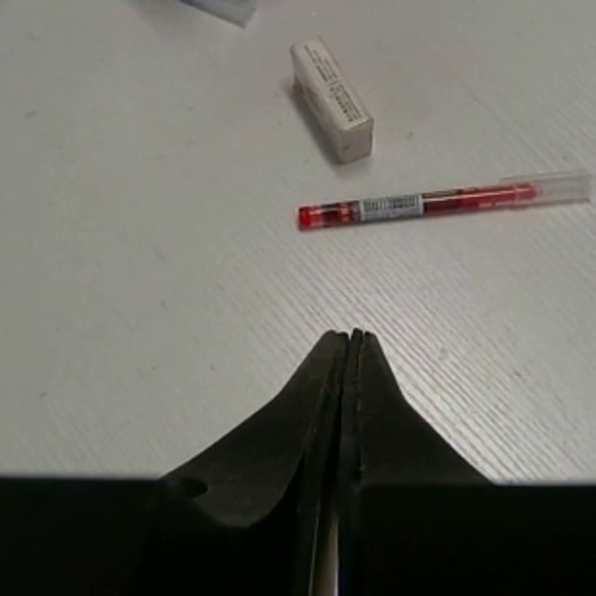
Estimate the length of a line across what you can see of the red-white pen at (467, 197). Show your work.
Real size ≈ 14.1 cm
Edges: (297, 215), (588, 185)
Size in the image = sqrt((588 - 297)^2 + (215 - 185)^2) = 293 px
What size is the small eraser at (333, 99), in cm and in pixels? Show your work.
Real size ≈ 6.1 cm
Edges: (303, 42), (364, 156)
Size in the image = sqrt((364 - 303)^2 + (156 - 42)^2) = 129 px
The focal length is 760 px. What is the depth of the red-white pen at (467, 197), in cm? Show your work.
Depth = focal length * real size / size in the image = 760 * 14.1 / 293 = 36.6 cm
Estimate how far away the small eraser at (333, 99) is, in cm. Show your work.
Depth = focal length * real size / size in the image = 760 * 6.1 / 129 = 35.9 cm
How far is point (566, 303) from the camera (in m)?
0.34
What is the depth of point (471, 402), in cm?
32.5
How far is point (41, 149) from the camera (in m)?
0.37
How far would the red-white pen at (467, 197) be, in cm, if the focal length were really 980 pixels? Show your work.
Depth = focal length * real size / size in the image = 980 * 14.1 / 293 = 47.2 cm
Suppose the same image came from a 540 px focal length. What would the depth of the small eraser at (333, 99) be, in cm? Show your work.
Depth = focal length * real size / size in the image = 540 * 6.1 / 129 = 25.5 cm
